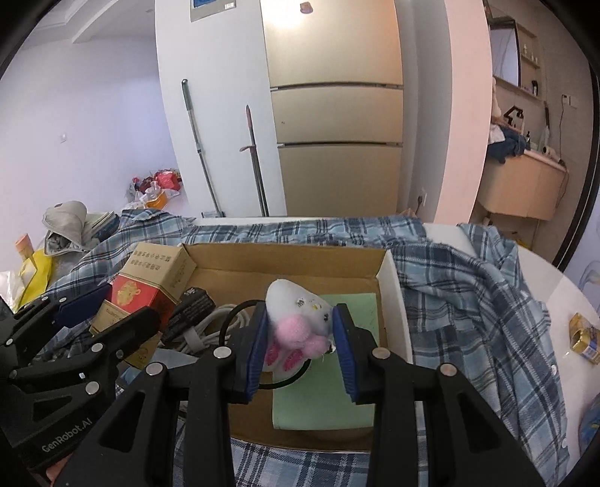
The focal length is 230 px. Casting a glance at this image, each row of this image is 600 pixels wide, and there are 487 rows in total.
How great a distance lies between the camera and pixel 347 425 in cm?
10.8

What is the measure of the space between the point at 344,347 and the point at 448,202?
3.986ft

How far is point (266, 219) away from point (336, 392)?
298mm

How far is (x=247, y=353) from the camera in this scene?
7.9cm

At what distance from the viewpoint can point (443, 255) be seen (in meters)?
0.227

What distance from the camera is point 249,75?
3.538ft

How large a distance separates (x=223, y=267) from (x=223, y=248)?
0.028 meters

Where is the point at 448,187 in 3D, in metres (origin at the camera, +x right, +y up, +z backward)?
(0.748, 0.313, -0.946)

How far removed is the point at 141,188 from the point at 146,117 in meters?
1.023

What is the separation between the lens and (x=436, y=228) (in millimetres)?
318

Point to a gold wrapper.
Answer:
[583, 337]

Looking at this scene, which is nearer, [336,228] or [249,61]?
[336,228]

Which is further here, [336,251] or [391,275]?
[336,251]

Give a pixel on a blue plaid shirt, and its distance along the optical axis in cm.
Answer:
[469,300], 18.5 cm

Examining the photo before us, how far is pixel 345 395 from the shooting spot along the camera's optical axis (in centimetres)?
11.9

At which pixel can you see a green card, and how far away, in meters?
(326, 397), 0.120 meters

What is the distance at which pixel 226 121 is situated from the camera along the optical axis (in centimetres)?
128.9

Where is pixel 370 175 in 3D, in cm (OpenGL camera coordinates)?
(30.0, 31.5, -90.5)

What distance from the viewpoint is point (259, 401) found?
0.491 feet

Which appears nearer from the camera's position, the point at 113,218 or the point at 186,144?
the point at 113,218

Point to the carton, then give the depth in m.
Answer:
[150, 289], 0.125 m
